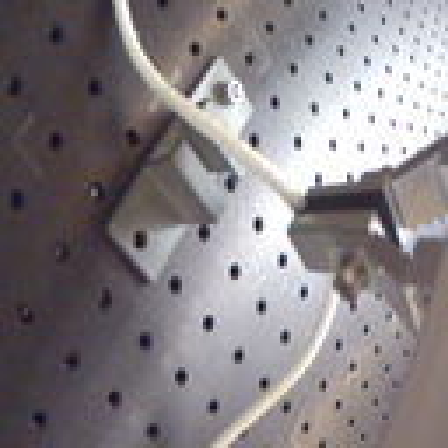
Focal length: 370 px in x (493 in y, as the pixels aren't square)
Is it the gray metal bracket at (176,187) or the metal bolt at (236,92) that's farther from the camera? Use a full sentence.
Checking the gray metal bracket at (176,187) against the metal bolt at (236,92), the farther from the camera turns out to be the metal bolt.
